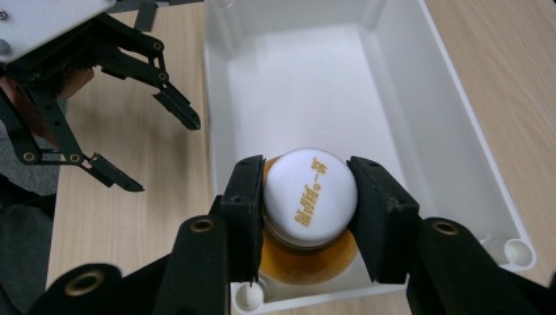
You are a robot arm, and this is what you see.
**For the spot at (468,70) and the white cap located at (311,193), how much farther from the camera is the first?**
24.4 centimetres.

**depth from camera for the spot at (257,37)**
I'd say 34.0 centimetres.

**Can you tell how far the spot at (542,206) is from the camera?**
Around 27.2 centimetres.

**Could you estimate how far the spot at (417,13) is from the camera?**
26.2 centimetres, roughly.

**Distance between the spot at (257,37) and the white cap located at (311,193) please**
About 30.1 centimetres.

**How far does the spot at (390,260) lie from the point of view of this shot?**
About 7.2 centimetres.

